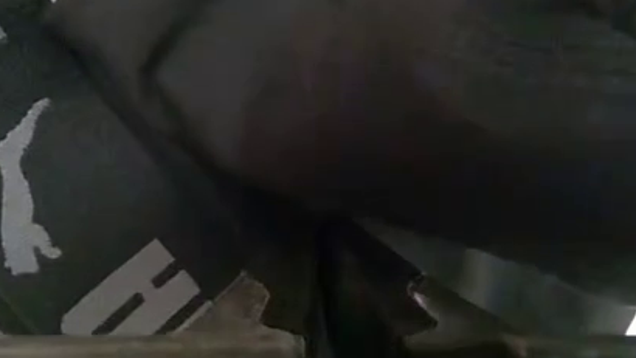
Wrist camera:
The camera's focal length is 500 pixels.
The surface at column 191, row 309 is at a depth of 4.1 inches.
Taking depth into account, the surface at column 191, row 309 and the surface at column 267, row 138 are 1.6 inches apart.
The vector from the surface at column 98, row 31 to the surface at column 152, row 211 has a length of 1.4 inches.
